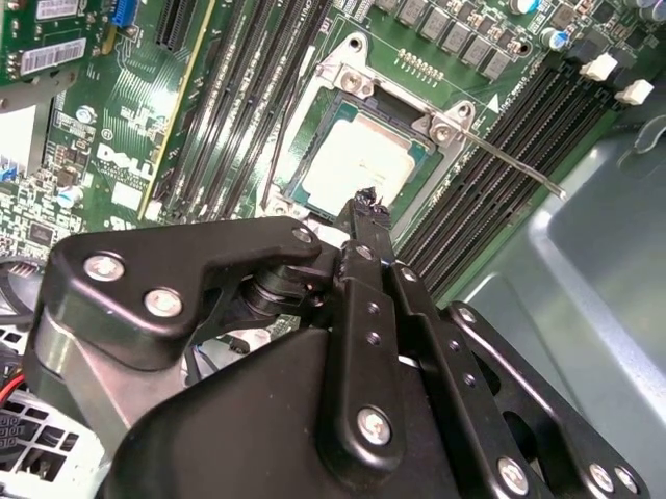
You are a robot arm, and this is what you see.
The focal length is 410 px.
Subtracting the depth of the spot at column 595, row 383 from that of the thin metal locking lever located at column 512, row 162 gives 1.8 inches.
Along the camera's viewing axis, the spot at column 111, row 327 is 2.5 inches out.
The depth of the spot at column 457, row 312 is 4.8 inches.
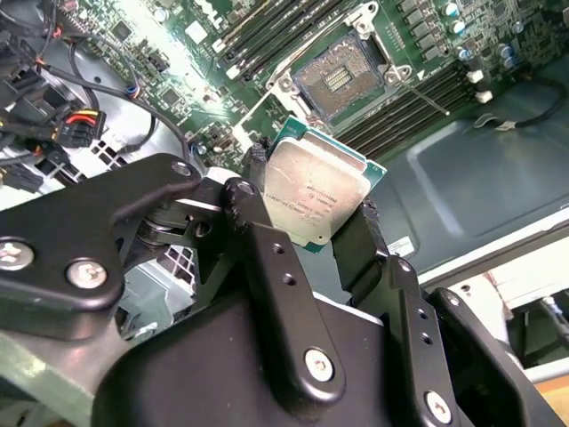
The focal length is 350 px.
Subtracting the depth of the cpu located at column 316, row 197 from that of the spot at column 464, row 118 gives 6.1 inches.
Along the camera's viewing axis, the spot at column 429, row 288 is 8.4 inches out.
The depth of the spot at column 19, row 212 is 2.6 inches.
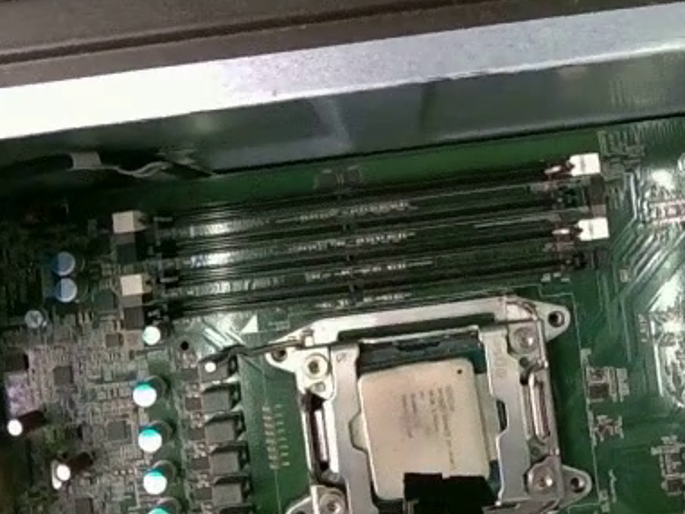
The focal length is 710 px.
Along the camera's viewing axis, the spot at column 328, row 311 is 9.6 inches out.
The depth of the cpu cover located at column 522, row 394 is 9.2 inches.
